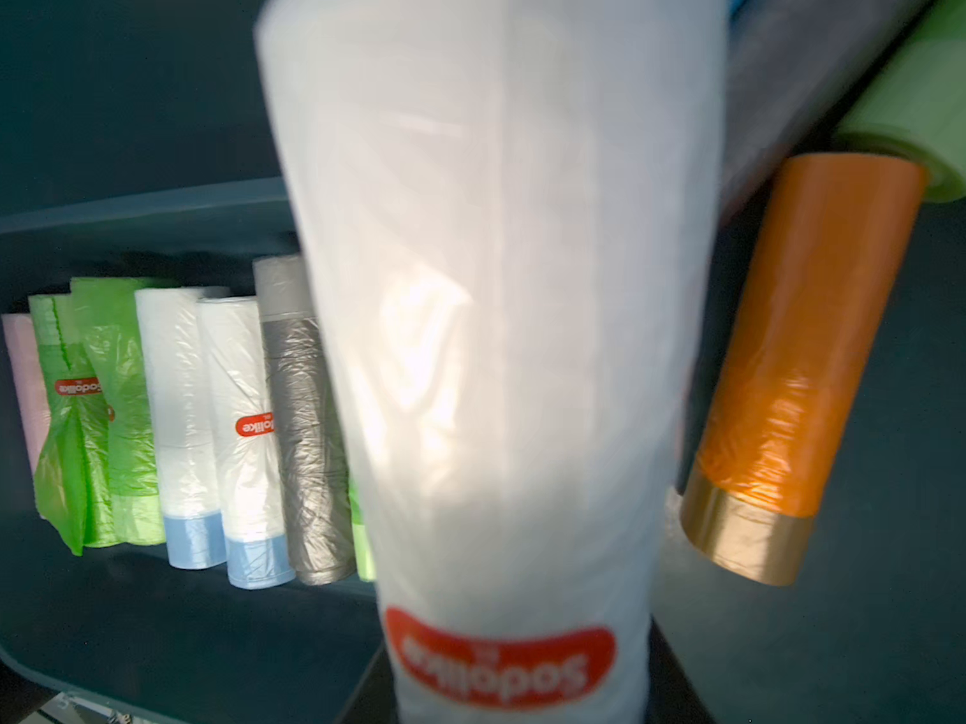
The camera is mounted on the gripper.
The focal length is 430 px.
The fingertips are 131 millimetres off the table.
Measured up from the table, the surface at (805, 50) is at 36 millimetres.
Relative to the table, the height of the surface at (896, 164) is 39 millimetres.
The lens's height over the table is 214 millimetres.
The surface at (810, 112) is 30 millimetres above the table.
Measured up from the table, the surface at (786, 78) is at 35 millimetres.
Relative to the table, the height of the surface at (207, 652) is 41 millimetres.
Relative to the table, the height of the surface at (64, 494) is 54 millimetres.
